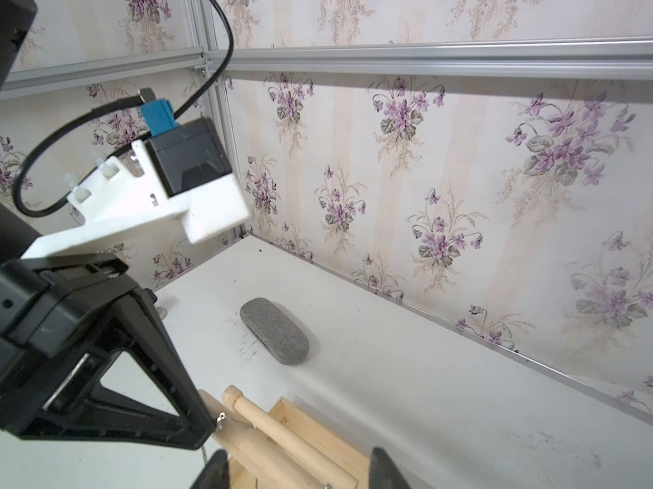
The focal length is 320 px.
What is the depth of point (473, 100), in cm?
43.8
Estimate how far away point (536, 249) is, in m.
0.46
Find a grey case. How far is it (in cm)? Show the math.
Pixel: (278, 333)
Edges: (262, 343), (289, 319)
Span in pixels = sqrt((289 - 262)^2 + (343 - 319)^2) = 36 px
Real span ≈ 6.1 cm
Distance = focal length * real span / span in pixels = 320 * 6.1 / 36 = 54.2 cm
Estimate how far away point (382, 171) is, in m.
0.57
